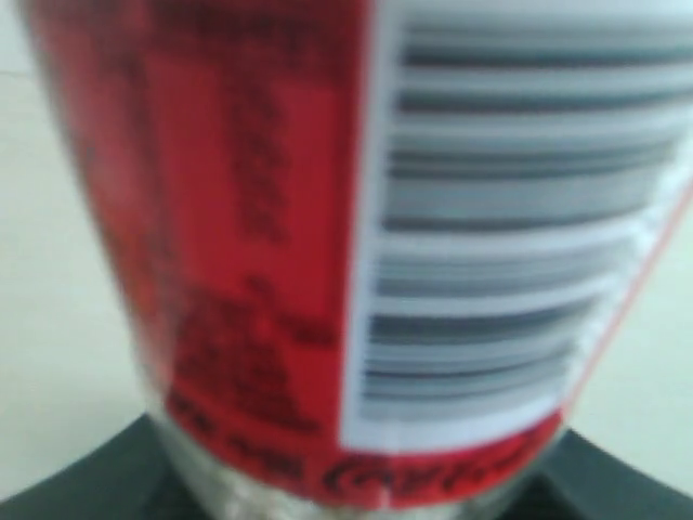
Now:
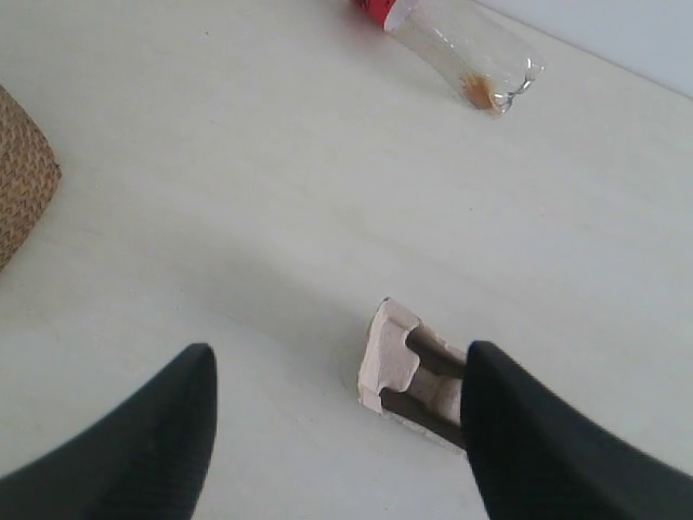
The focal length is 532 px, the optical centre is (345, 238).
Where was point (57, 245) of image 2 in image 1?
out of view
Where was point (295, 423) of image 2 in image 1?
out of view
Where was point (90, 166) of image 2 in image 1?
out of view
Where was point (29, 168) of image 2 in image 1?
out of view
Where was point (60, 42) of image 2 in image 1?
out of view
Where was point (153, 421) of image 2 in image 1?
on the gripper
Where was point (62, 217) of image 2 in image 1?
out of view
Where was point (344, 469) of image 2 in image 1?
out of view
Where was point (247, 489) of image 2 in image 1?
out of view
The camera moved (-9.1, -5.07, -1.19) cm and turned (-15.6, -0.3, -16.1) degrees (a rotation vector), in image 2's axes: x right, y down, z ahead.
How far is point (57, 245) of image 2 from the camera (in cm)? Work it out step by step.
In image 1: out of view, so can't triangulate
Depth ≈ 38.4 cm
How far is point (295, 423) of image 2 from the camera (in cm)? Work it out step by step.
In image 1: out of view, so can't triangulate
Depth ≈ 37.4 cm
